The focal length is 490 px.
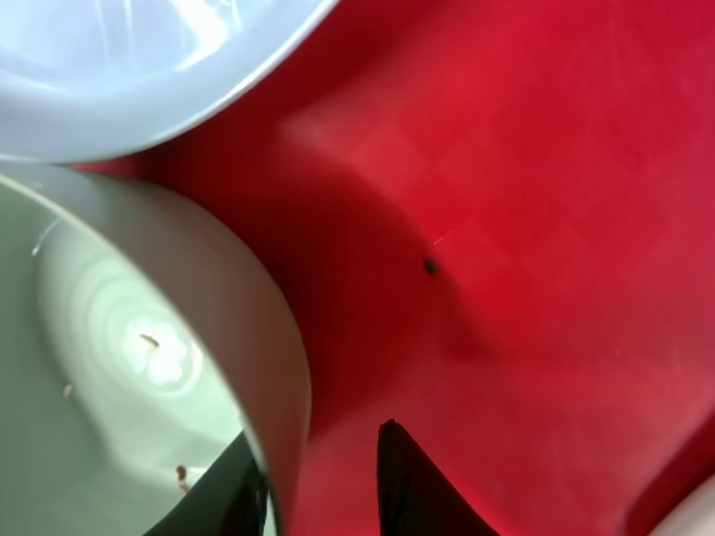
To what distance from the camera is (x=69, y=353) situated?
0.450 ft

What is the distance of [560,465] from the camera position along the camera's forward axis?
0.381 feet

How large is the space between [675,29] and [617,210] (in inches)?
1.21

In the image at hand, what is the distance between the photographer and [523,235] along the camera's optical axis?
0.327 ft

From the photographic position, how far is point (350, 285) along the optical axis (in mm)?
114

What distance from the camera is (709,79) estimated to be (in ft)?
0.273

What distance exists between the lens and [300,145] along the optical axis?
10.5cm

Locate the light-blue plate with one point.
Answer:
(75, 75)

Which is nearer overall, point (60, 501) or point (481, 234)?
point (481, 234)

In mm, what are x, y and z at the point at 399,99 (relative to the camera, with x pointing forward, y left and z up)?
(96, -8, 34)

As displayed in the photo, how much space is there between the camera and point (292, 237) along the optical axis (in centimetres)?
11.4

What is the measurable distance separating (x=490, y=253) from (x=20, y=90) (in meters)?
0.118

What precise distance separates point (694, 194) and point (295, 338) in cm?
8.6

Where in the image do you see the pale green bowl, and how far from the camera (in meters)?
[0, 341], 0.126 meters

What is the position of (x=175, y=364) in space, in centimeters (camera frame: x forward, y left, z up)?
(12.9, 5.0, -2.6)

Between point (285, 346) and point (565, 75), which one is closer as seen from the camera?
point (565, 75)

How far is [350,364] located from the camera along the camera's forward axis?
122mm

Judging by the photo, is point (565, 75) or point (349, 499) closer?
point (565, 75)

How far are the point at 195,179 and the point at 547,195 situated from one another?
0.257ft
